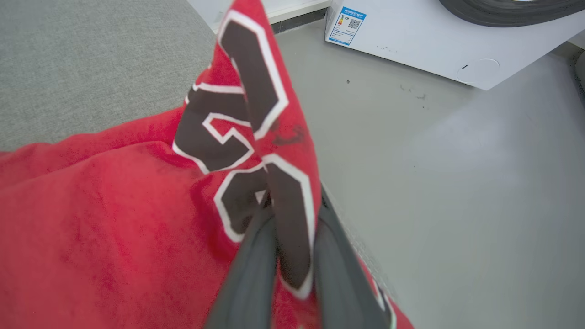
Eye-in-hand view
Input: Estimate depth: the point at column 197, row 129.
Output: 11.0 cm.
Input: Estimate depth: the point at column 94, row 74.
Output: 15.9 cm.
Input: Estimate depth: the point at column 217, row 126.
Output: 10.8 cm.
